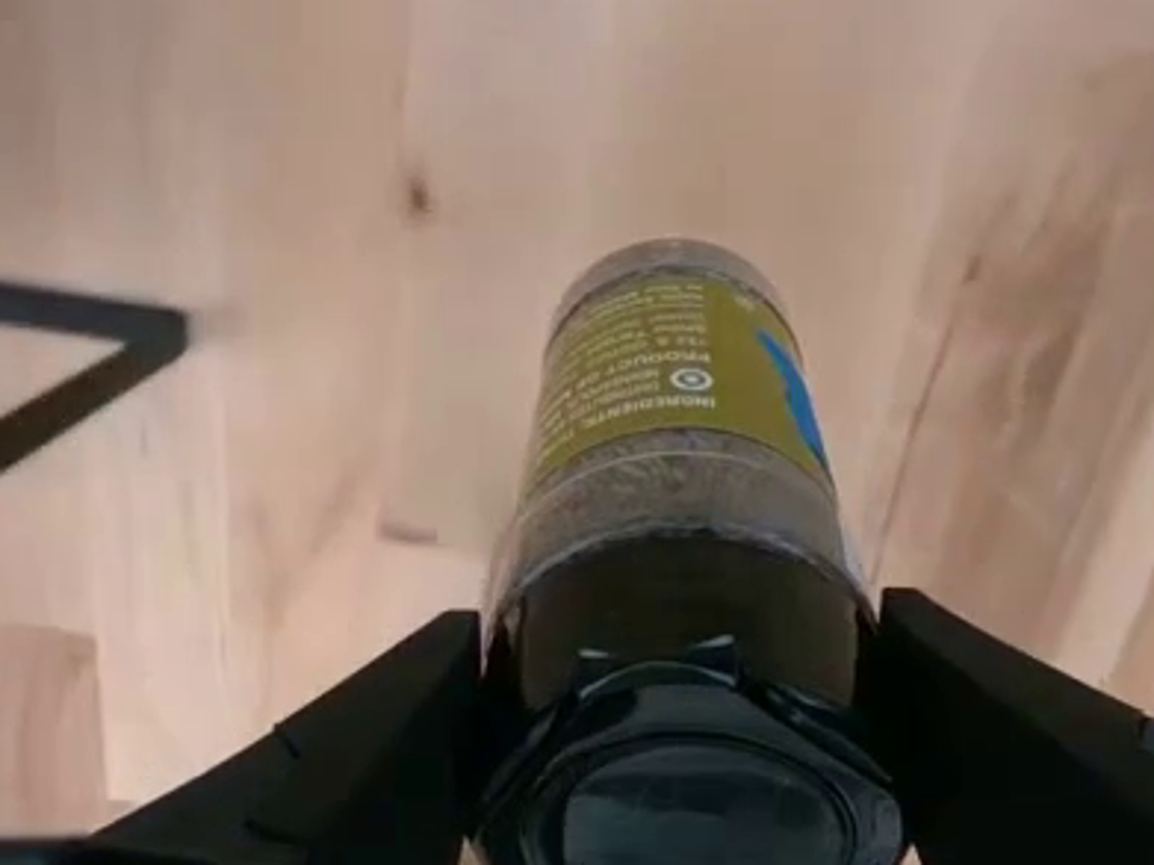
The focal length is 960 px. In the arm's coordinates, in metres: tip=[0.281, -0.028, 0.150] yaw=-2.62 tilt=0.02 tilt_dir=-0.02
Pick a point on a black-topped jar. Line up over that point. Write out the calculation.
Black-topped jar: at (686, 831)
Spot straight below the gripper: (680, 656)
Gap right in the picture ≈ -0.001 m
Gap up in the picture ≈ -0.005 m
Picture right, in the arm's axes = (cos(yaw), sin(yaw)) = (cos(-2.62), sin(-2.62)) = (-0.867, -0.498)
Picture up, in the arm's axes = (-sin(yaw), cos(yaw)) = (0.498, -0.867)
Move = gap right * picture right + gap up * picture up = -0.001 * (-0.867, -0.498) + (-0.005) * (0.498, -0.867) = (-0.002, 0.005) m
Goal = tip + move = (0.281, -0.028) + (-0.002, 0.005) = (0.279, -0.023) m
Length of the move = sqrt((-0.002)^2 + 0.005^2) = 0.005 m
Lined up before moving (within 0.02 m)? 0.005 < 0.02, so yes
